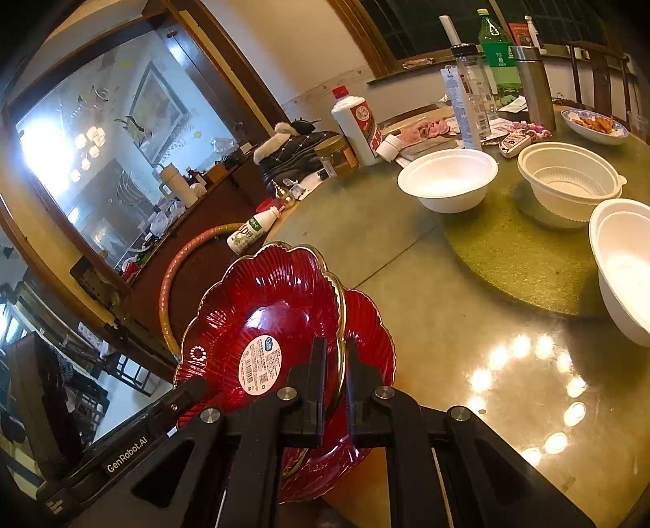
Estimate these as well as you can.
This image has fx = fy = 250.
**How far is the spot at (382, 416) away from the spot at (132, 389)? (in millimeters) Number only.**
3000

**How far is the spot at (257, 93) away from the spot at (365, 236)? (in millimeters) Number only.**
1665

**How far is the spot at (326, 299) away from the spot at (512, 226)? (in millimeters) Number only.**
242

